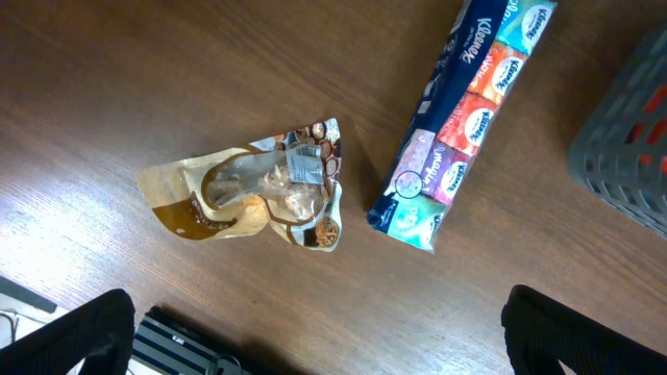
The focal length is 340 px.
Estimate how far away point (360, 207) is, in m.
0.40
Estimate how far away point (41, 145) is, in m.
0.39
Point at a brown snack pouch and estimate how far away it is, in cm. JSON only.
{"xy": [263, 182], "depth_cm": 35.7}
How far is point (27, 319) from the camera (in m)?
0.42
